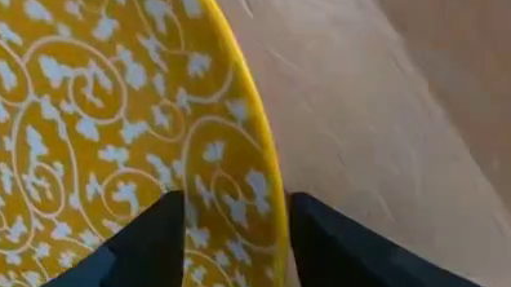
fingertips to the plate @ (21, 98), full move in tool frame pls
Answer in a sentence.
In the end effector's own frame, reaching the plate @ (21, 98) takes a move of 6.3cm to the left, 2.5cm up and 2.1cm forward.
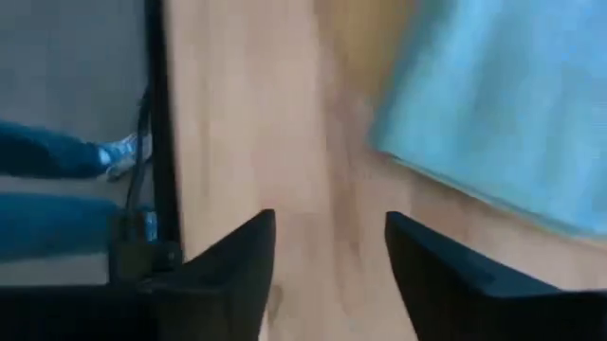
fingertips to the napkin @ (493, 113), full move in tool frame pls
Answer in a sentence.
In the end effector's own frame, reaching the napkin @ (493, 113) takes a move of 8.9cm to the right, 2.8cm up and 6.4cm forward.
